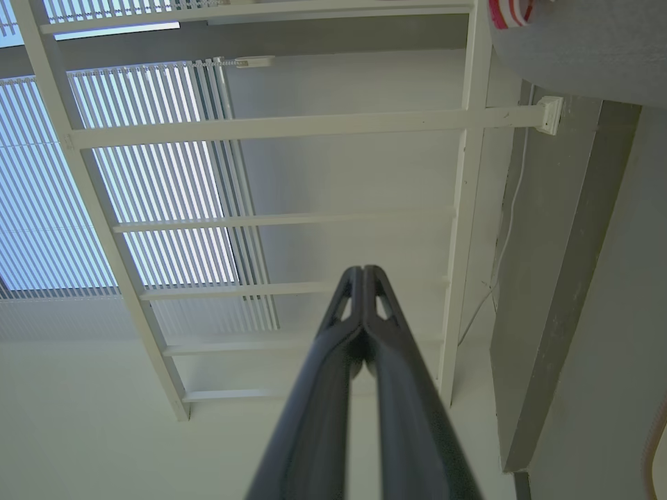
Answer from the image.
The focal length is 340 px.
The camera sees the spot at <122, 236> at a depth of 865 mm.
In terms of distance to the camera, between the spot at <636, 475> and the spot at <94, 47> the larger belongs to the spot at <94, 47>.
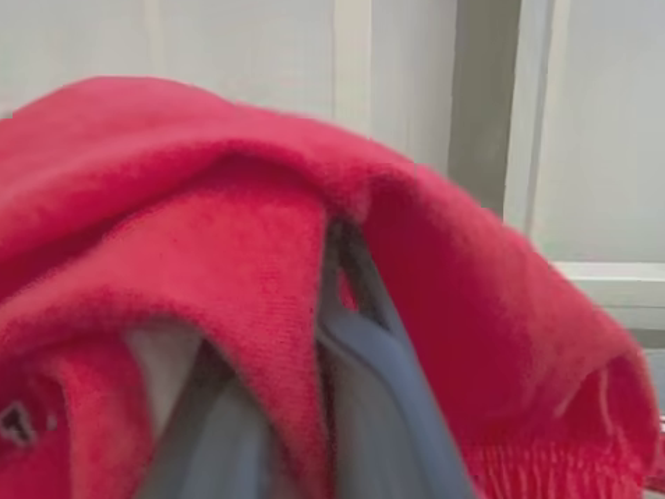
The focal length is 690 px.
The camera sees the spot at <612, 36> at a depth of 893 mm.
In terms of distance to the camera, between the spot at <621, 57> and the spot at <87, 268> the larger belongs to the spot at <621, 57>.
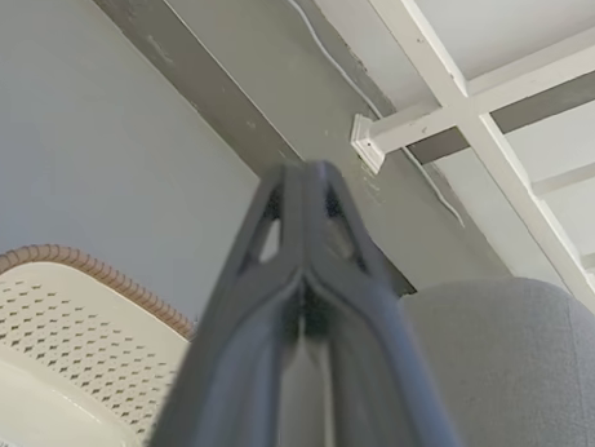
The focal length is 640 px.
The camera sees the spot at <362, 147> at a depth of 954 mm.
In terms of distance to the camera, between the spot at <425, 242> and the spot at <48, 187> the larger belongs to the spot at <425, 242>.
